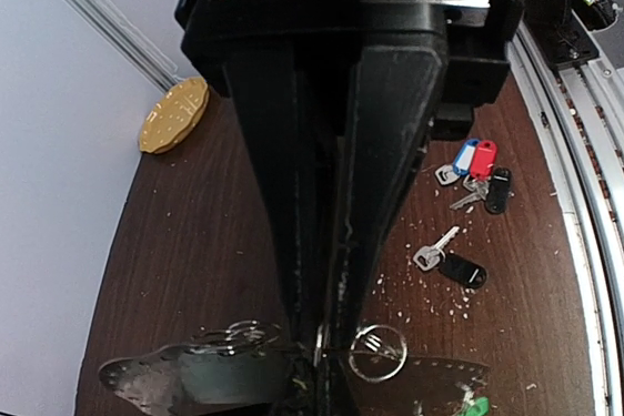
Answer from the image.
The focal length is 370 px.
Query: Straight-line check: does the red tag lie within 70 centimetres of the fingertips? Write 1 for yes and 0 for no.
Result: 1
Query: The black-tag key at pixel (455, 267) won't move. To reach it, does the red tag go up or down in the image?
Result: Down.
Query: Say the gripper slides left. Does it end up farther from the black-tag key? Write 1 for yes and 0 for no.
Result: 1
